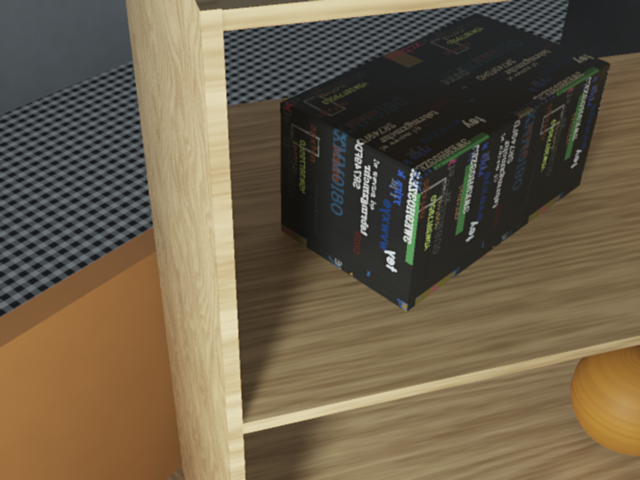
From this photo, how wide is the box?
9.7 cm.
Check the length of the box.
14.8 cm.
depth from camera for the box
31.4 cm.
